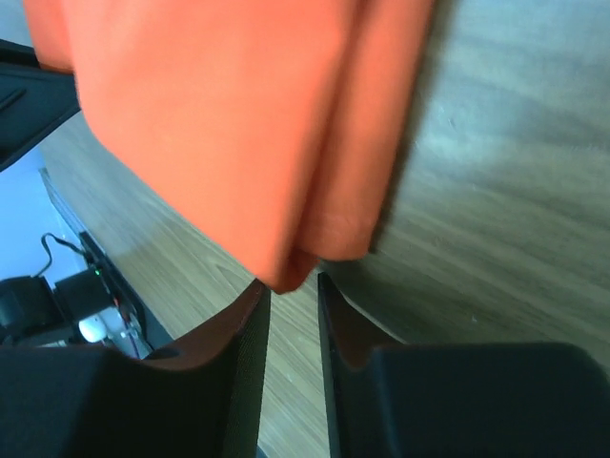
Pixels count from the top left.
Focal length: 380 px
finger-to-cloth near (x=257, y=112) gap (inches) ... 3
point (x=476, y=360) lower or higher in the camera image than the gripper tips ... lower
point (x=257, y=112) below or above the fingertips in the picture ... above
